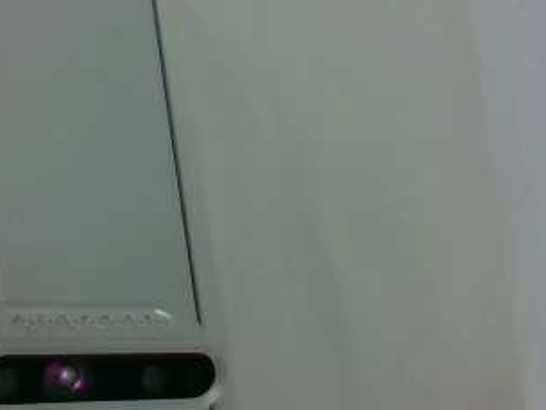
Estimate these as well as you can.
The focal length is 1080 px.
Query: So how far away from us is the point near 67,120 in this picture? No need to be exact.
Result: approximately 2.0 m
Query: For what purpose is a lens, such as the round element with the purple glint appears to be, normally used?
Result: A lens is normally used to focus light, for example to form an image in a camera.
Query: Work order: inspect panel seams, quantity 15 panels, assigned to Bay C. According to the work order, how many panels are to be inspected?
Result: 15 panels
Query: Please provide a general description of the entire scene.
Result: The view is filled mostly by plain, pale grey surfaces, with a thin dark line running down between a panel on the left and a wide smooth area on the right. At the lower left there is a black rounded bar containing a round, lens-like spot with a purple glint, with a raised patterned strip nearby.
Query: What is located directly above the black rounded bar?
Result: A pale strip with a raised, repeating pattern is directly above the black bar.
